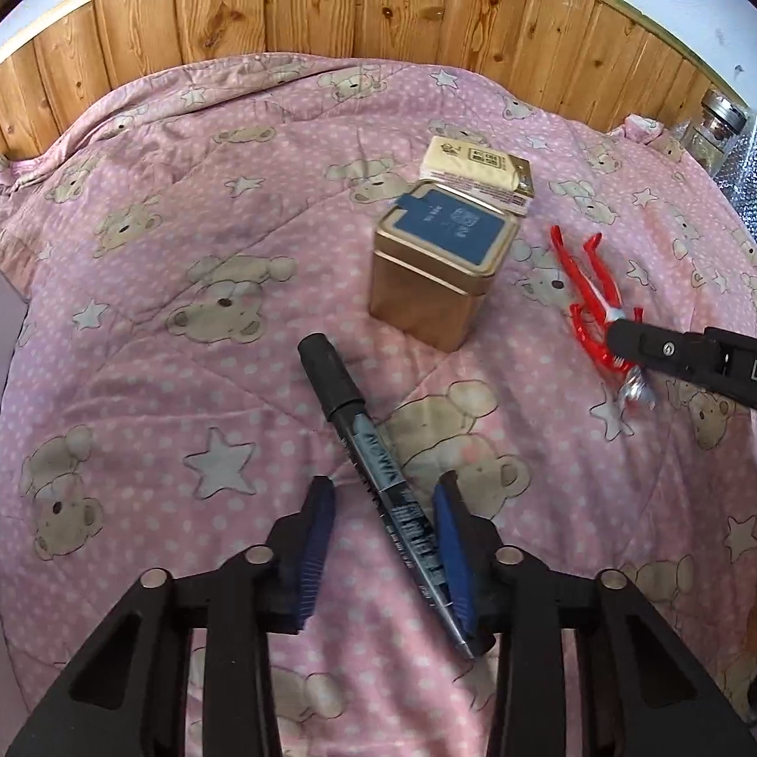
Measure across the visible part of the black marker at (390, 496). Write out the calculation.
True size ≈ 1.3 cm
Opposite edges: (376, 504), (409, 487)
Size in the image = √((409 − 376)² + (504 − 487)²) = 37 px
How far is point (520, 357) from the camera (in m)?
0.155
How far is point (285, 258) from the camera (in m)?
0.170
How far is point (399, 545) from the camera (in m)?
0.111
